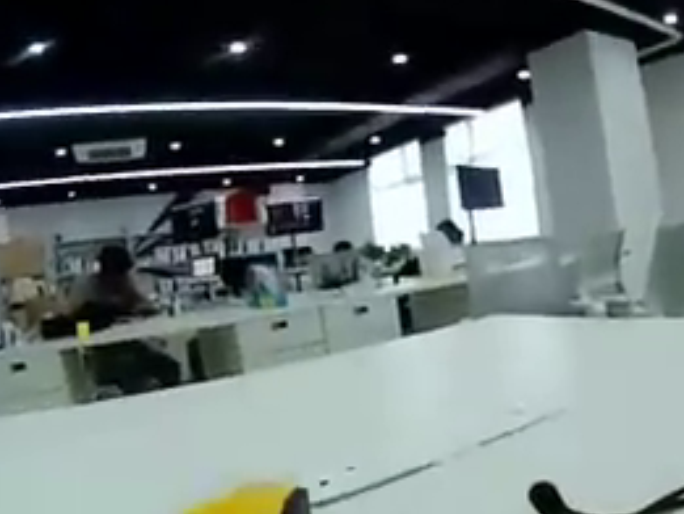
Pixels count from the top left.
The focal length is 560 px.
In camera coordinates, the surface at (231, 184) has a depth of 6.50m.
The z-distance from the camera to the surface at (428, 218) is 5.65m.
The camera is separated from the surface at (365, 177) by 6.16m.
The surface at (606, 258) appears at a camera distance of 3.26m.
